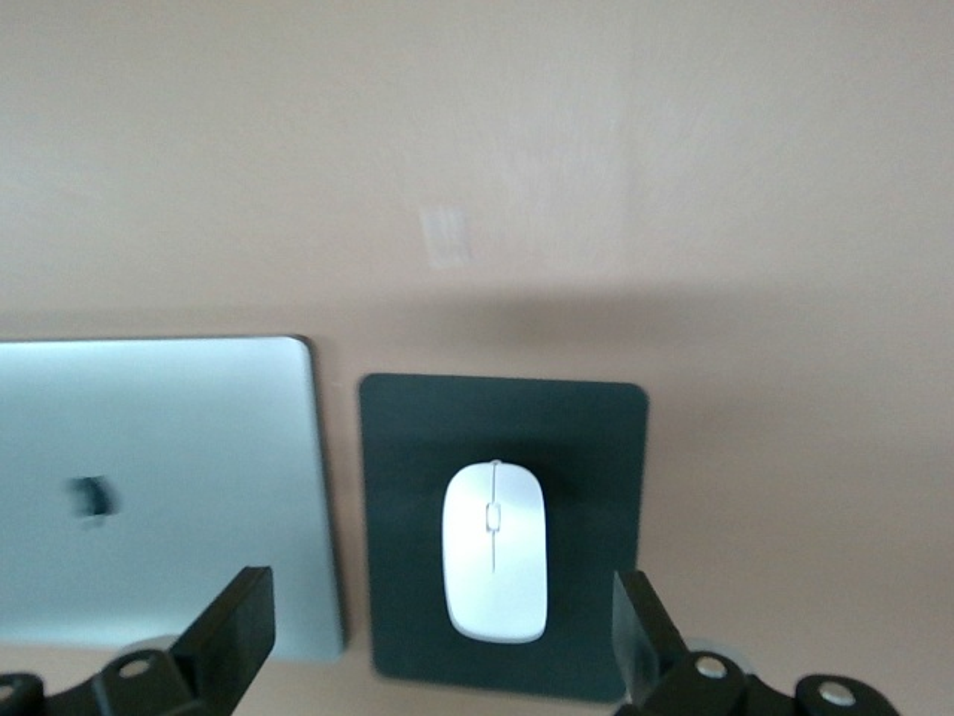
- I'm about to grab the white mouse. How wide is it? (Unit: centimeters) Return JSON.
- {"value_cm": 6}
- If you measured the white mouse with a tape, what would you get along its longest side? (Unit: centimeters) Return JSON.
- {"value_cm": 11}
